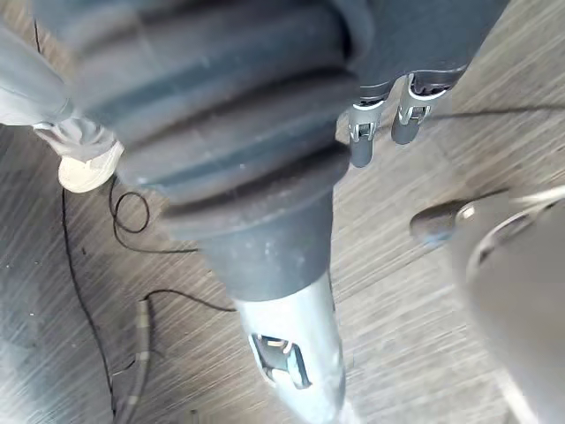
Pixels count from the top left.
What is the depth value of the spot at <49, 385>? Tell me briefly. -> About 111.3 centimetres.
What's the range from the camera to the spot at <78, 285>? Answer in a sentence. -> It's 97.7 centimetres away.
How much more depth does the spot at <124, 227> have than the spot at <471, 79>? Answer in a sentence. -> The spot at <124, 227> is 33.9 centimetres farther back.
Distance from camera: which is greater, the spot at <480, 128> or the spot at <148, 237>? Answer in a sentence. -> The spot at <148, 237> is further.
Find the distance between the spot at <426, 302> and the camera. Answer in a sentence. -> The camera is 60.4 centimetres from the spot at <426, 302>.
